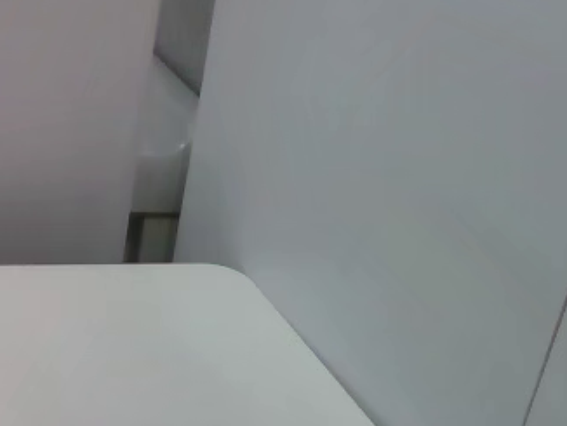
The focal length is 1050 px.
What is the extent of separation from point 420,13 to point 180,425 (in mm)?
241

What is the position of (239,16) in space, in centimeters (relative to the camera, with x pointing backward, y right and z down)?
(-71.3, -2.9, -12.9)

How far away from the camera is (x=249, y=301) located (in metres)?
0.68

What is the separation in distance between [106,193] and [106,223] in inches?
0.95

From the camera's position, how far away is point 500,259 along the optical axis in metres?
0.48

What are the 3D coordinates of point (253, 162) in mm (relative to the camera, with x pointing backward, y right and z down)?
(-698, -20, -33)

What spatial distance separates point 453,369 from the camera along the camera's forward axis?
50.8 cm

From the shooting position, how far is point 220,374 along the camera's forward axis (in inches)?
23.27

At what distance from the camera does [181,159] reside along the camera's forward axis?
2.617 ft

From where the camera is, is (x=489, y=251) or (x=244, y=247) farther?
(x=244, y=247)

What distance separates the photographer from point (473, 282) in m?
0.49

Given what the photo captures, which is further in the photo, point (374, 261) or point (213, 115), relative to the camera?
point (213, 115)

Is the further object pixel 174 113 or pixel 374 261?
pixel 174 113

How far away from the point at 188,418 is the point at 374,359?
4.16 inches

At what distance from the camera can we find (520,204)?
46.6 cm

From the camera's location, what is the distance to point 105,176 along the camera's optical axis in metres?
0.77

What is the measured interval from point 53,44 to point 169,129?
0.13m

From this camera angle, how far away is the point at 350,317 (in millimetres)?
592

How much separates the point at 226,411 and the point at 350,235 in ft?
0.39

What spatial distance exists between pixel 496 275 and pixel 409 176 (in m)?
0.08

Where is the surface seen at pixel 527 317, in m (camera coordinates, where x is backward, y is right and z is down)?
(-0.461, 0.108, 0.046)
